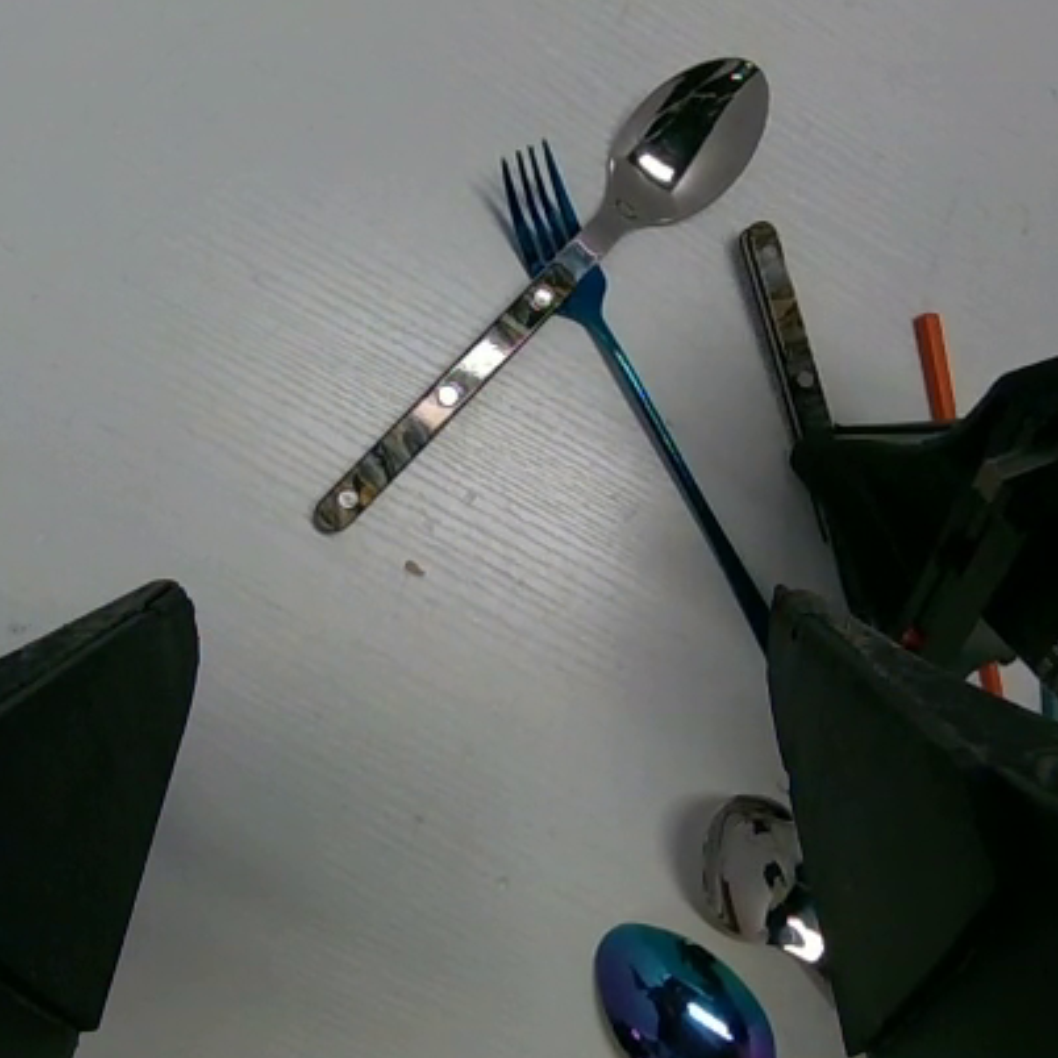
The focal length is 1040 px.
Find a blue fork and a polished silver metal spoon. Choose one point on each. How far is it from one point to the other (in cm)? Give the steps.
Blue fork: pixel (543, 225), depth: about 35.3 cm
Polished silver metal spoon: pixel (754, 890), depth: about 33.0 cm
Difference in the image plane: about 22.9 cm
Depth difference = 35.3 - 33.0 = 2.3 cm
Total distance = sqrt(difference in the image plane^2 + depth difference^2) = sqrt(22.9^2 + 2.3^2) = 23.0 cm
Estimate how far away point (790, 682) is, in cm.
13.7
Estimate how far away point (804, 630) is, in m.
0.130
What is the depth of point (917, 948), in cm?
9.3
